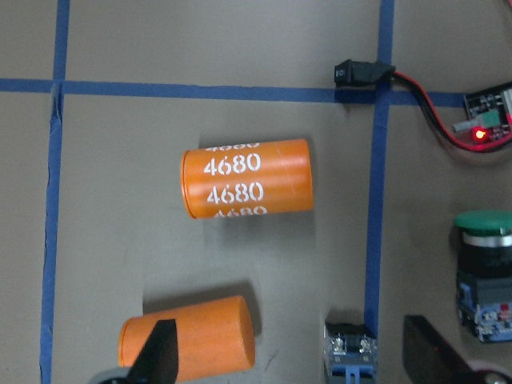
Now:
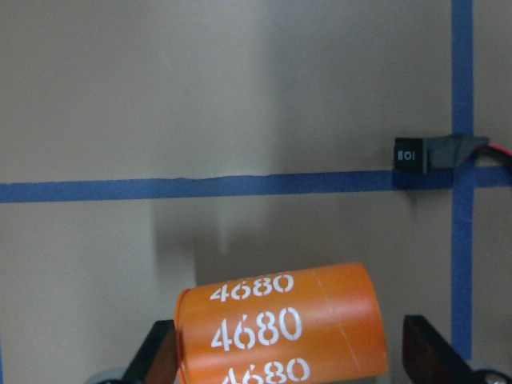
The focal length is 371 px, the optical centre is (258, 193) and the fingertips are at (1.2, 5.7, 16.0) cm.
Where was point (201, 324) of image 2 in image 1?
[198, 165]
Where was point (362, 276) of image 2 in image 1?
[304, 145]
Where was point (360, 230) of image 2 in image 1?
[311, 128]
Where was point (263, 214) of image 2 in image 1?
[247, 113]
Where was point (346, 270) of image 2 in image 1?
[294, 142]
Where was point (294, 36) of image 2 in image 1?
out of view
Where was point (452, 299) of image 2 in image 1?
[370, 181]
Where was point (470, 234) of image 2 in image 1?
[385, 135]
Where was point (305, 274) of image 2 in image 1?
[267, 141]
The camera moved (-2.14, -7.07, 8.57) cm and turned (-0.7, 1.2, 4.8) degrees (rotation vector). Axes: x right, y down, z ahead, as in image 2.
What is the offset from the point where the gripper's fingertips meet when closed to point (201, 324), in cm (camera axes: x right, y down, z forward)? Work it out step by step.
Same point in image 1: (198, 165)
Lens distortion: small
With the camera's turn undone = (198, 165) rotated by (0.7, -1.2, -4.8) degrees = (188, 166)
Parallax in y = 166 - 324 = -158 px
Pixels from centre = 166 - 193 = -27 px
Depth = (focal length × move down - pixels from centre × move ahead) / parallax = (371 × (-7.07) - (-27) × 8.57) / (-158) = (-2622.97 - (-231.39)) / (-158) = -2391.58 / (-158) = 15.1 cm
Right of the camera = (x - centre x) × depth / focal length = (201 - 258) × 15.1 / 371 = -2.3 cm
Down from the camera = (y - centre y) × depth / focal length = (324 - 193) × 15.1 / 371 = 5.3 cm
From the fingertips = (right, down, depth) - fingertips = (-2.3, 5.3, 15.1) - (1.2, 5.7, 16.0) = (-3.5, -0.4, -0.9) cm
Would closing now pinch that exact spot? maybe
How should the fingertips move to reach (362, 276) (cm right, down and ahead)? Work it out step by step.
Same point in image 1: (304, 145)
Lens distortion: small
With the camera's turn undone = (304, 145) rotated by (0.7, -1.2, -4.8) degrees = (292, 137)
Parallax in y = 137 - 276 = -139 px
Pixels from centre = 137 - 193 = -56 px
Depth = (focal length × move down - pixels from centre × move ahead) / parallax = (371 × (-7.07) - (-56) × 8.57) / (-139) = (-2622.97 - (-479.92)) / (-139) = -2143.05 / (-139) = 15.4 cm
Right of the camera = (x - centre x) × depth / focal length = (362 - 258) × 15.4 / 371 = 4.3 cm
Down from the camera = (y - centre y) × depth / focal length = (276 - 193) × 15.4 / 371 = 3.4 cm
From the fingertips = (right, down, depth) - fingertips = (4.3, 3.4, 15.4) - (1.2, 5.7, 16.0) = (3.1, -2.3, -0.6) cm
Would closing now pinch that exact spot? no
